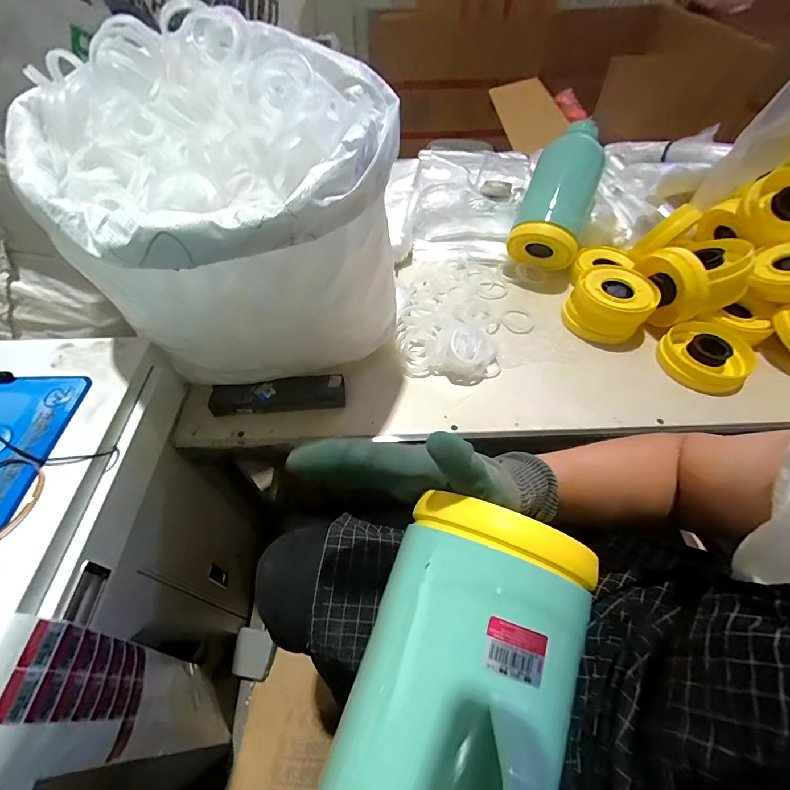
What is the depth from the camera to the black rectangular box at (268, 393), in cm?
58.8
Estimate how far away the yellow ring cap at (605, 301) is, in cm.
73.5
